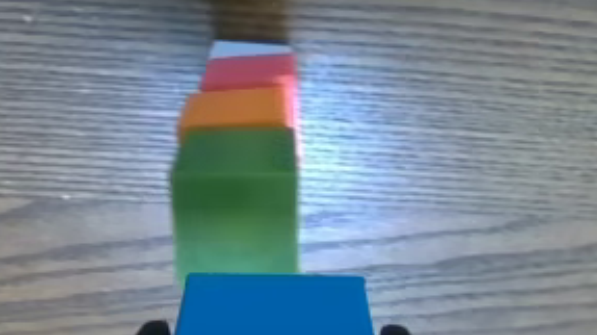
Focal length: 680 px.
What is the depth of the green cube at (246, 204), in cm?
14.5
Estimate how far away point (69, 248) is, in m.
0.256
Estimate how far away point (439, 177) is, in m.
0.245
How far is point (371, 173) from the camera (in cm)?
24.4
